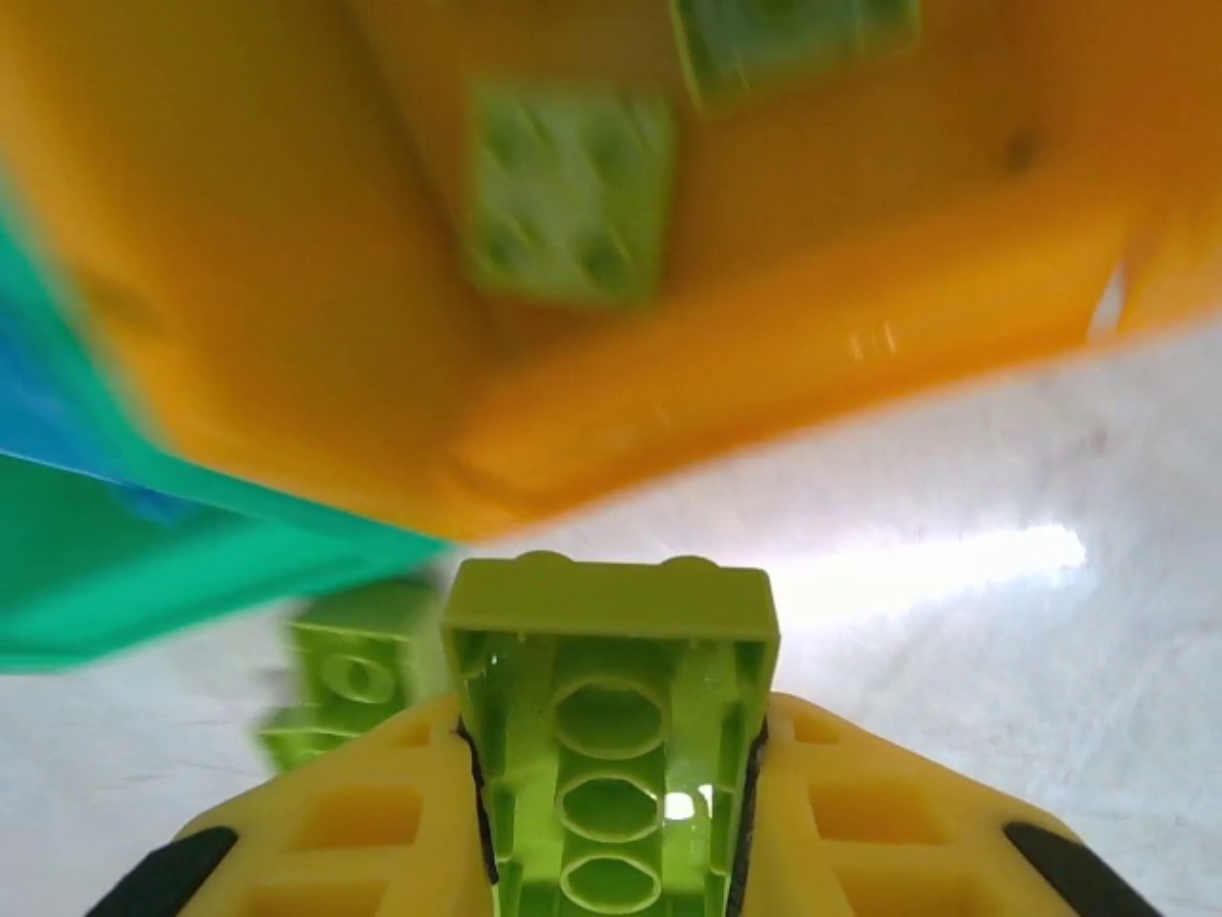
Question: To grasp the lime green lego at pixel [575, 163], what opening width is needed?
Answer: 31 mm

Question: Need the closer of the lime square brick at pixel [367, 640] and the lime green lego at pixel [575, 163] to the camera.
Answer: the lime green lego

